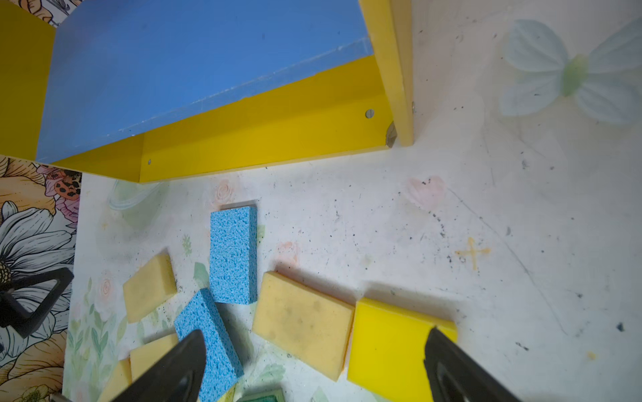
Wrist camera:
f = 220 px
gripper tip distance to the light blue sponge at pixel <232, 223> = 24.9 centimetres
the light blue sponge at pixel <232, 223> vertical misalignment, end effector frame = down by 6.6 centimetres
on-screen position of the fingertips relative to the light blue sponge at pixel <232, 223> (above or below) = below
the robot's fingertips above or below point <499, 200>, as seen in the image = below
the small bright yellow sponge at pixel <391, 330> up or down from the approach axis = down
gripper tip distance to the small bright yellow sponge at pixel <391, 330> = 13.3 centimetres
